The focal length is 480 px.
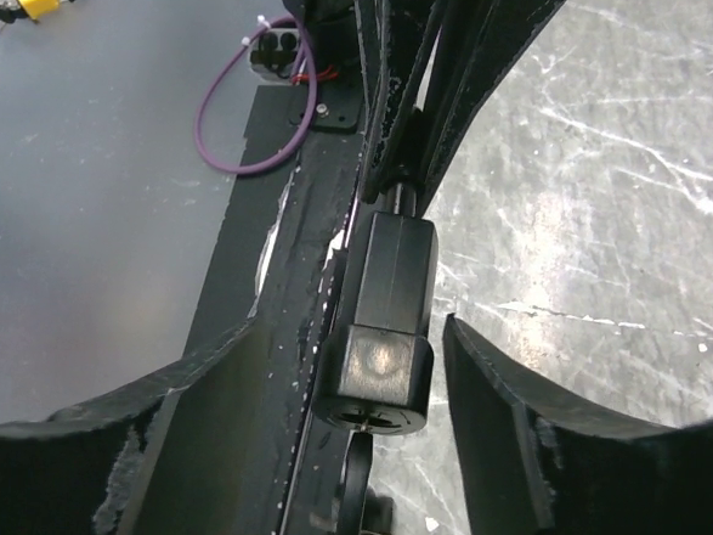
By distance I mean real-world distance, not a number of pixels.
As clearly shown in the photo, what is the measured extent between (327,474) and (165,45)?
491 mm

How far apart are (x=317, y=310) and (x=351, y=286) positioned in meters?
0.30

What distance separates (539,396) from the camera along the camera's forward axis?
0.09m

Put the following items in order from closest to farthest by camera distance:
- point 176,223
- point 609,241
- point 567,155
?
point 609,241 < point 567,155 < point 176,223

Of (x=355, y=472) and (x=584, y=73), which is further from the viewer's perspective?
(x=584, y=73)

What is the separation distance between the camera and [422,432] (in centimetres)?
36.4

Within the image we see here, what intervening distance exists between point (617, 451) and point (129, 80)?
0.61 meters

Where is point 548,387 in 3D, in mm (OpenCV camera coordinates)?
(37, 23, 90)

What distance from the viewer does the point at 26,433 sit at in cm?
6.0

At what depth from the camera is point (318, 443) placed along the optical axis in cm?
37.6

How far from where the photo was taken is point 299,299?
1.365ft

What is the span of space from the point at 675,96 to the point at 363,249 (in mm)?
453

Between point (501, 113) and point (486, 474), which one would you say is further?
point (501, 113)

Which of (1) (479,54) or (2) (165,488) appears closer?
(2) (165,488)

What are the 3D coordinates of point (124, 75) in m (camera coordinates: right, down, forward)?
(-0.261, -0.216, 0.542)

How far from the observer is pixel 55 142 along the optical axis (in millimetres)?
524

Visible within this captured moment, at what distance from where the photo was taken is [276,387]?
1.288 feet

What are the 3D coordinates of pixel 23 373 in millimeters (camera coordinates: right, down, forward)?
(-300, 96, 434)

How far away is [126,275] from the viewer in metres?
0.45

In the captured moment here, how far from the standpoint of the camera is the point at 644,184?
1.324 feet

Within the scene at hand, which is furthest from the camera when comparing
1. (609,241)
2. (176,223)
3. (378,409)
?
(176,223)

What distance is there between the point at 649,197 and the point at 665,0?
0.738 ft

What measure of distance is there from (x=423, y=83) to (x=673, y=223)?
0.36 meters
